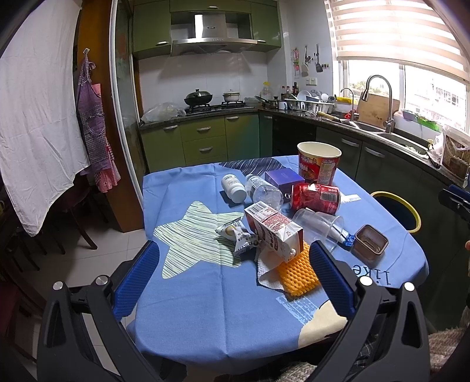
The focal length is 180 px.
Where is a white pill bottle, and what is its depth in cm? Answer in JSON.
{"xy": [233, 188], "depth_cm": 44.6}
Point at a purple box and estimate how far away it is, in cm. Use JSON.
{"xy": [283, 179], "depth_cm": 43.7}
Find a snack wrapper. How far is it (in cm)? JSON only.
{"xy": [238, 238], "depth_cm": 30.4}
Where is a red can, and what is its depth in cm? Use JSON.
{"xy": [316, 197], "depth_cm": 36.4}
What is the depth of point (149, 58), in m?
1.62
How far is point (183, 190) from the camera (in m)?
0.54
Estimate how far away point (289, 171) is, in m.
0.47
